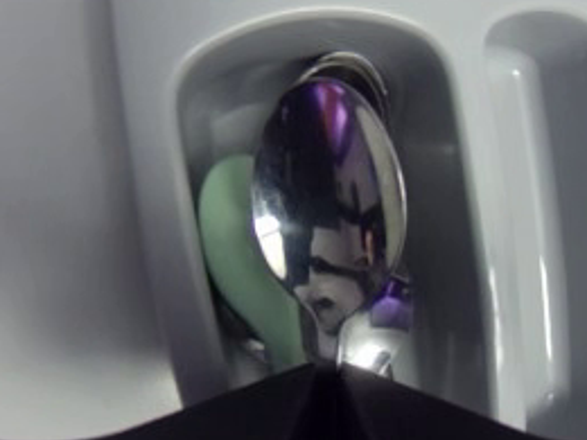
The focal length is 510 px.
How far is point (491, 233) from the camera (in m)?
0.108
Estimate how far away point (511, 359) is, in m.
0.112
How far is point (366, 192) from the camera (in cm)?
10.4
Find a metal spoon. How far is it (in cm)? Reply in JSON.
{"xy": [326, 188], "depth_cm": 10.4}
